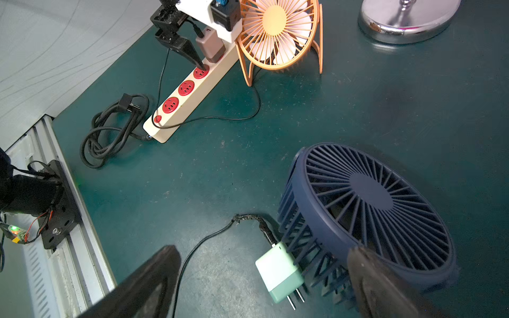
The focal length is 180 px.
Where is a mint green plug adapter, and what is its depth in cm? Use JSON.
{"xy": [281, 274], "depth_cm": 20.2}
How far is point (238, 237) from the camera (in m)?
0.257
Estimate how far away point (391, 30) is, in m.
0.310
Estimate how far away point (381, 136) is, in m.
0.263
